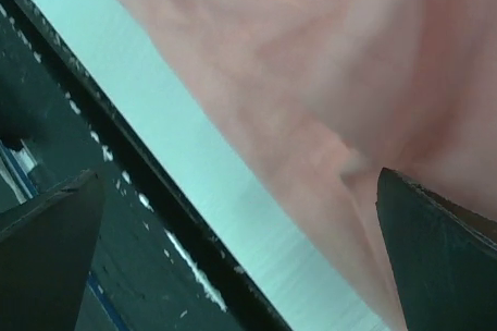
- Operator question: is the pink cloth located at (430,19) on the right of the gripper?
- Yes.
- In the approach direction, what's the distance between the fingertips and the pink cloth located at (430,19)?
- 4.0 cm along the approach axis.
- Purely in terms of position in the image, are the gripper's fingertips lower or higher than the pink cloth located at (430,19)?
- The gripper's fingertips are lower in the image.
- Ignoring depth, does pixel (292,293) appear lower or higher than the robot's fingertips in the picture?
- In the picture, pixel (292,293) appears lower than the robot's fingertips.
